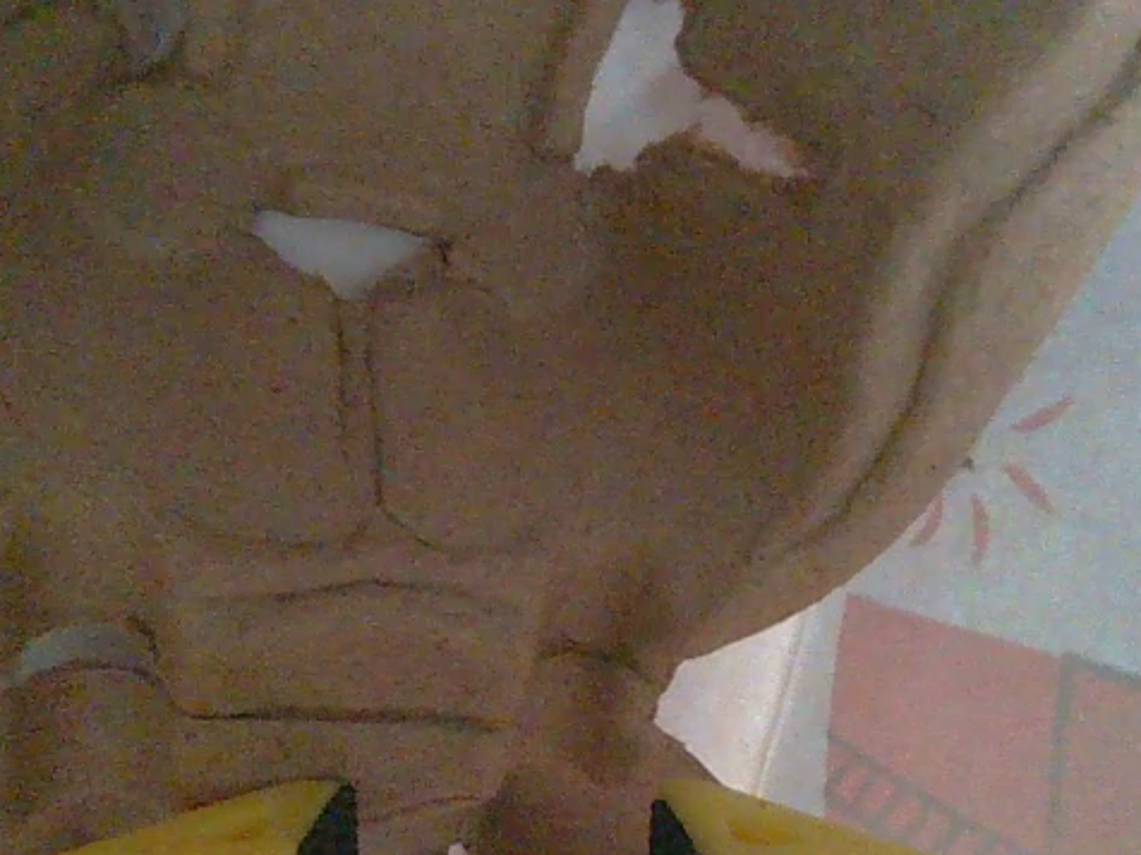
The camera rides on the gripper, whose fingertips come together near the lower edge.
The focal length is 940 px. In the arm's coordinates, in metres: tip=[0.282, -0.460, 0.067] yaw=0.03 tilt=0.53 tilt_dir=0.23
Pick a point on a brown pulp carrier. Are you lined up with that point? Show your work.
Brown pulp carrier: pixel (363, 461)
Going straight down, the gripper lands at: (451, 771)
Offset right in the image ≈ -0.003 m
Offset up in the image ≈ 0.032 m
Image right, in the arm's axes = (cos(yaw), sin(yaw)) = (cos(0.03), sin(0.03)) = (1.000, 0.030)
Image up, in the arm's axes = (-sin(yaw), cos(yaw)) = (-0.030, 1.000)
Move = offset right × image right + offset up × image up = -0.003 × (1.000, 0.030) + 0.032 × (-0.030, 1.000) = (-0.004, 0.032) m
New position = tip + move = (0.282, -0.460) + (-0.004, 0.032) = (0.278, -0.428) m
Distance to move = √((-0.004)² + 0.032²) = 0.032 m
Lined up (within 0.02 m)? 0.032 ≥ 0.02, so no
